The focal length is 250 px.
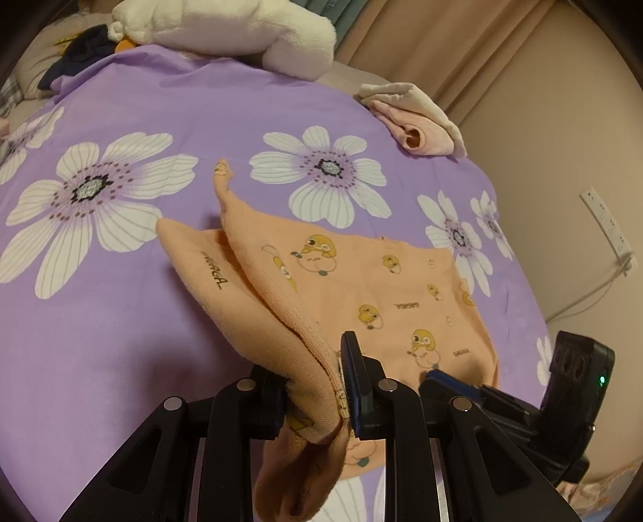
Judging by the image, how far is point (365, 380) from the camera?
0.271 ft

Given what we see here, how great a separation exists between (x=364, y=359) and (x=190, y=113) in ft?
1.365

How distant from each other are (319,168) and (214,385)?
0.321 m

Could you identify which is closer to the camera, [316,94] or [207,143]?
[207,143]

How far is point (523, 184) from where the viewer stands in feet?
2.776

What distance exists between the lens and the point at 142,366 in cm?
12.8

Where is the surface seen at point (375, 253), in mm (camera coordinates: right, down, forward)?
(64, -26, 279)

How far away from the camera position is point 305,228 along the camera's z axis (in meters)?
0.242

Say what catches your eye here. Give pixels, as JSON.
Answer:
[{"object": "wall socket strip", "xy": [606, 224]}, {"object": "white plush pillow", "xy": [225, 28]}]

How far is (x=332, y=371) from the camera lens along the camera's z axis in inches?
3.45

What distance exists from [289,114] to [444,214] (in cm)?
36.5

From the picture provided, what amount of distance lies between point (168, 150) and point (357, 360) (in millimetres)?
319

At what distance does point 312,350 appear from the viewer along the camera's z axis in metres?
0.091

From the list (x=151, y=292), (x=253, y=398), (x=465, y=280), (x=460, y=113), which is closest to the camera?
(x=253, y=398)

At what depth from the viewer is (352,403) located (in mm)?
76

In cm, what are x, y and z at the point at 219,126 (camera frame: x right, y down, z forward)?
(-15.3, -22.8, 30.6)

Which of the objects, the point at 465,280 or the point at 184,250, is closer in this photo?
the point at 184,250

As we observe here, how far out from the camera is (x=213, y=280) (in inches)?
3.95
